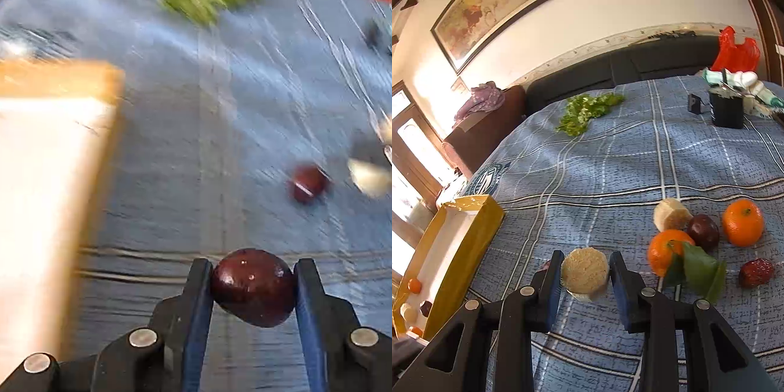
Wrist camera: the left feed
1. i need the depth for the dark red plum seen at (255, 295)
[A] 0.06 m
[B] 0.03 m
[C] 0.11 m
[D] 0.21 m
C
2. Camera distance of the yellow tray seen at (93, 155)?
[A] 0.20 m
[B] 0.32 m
A
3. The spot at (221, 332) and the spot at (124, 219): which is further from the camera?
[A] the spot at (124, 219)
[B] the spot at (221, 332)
A
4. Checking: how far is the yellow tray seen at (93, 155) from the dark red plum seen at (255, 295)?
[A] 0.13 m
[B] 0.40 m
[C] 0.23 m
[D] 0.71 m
A
